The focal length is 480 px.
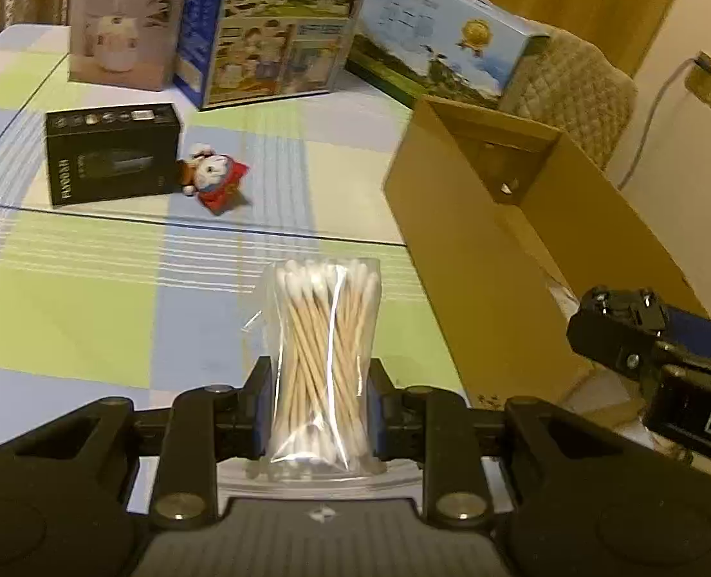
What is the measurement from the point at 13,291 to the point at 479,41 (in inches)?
25.56

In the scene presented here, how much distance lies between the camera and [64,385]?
281mm

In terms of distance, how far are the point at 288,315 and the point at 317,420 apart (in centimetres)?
3.7

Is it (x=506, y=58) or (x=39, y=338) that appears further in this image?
(x=506, y=58)

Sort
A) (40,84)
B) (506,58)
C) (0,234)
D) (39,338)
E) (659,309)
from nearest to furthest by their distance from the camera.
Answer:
(659,309)
(39,338)
(0,234)
(40,84)
(506,58)

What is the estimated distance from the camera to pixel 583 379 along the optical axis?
0.271 m

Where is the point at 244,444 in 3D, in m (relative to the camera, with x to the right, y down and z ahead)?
(-0.024, 0.035, 0.100)

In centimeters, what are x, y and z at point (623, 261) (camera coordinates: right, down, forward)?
(29.3, -2.4, 46.5)

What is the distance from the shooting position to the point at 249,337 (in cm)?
36.5

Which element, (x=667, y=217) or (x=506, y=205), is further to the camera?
(x=667, y=217)

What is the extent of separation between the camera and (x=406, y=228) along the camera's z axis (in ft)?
1.637

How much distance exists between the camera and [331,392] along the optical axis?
0.137 metres

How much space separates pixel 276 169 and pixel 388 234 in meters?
0.144

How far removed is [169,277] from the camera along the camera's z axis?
37.7cm

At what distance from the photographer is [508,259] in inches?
13.33

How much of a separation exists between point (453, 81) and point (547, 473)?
2.281 feet

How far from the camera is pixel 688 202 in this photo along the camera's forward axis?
31.60 inches

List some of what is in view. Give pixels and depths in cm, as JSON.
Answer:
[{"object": "checked tablecloth", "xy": [65, 308], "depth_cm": 32.1}]
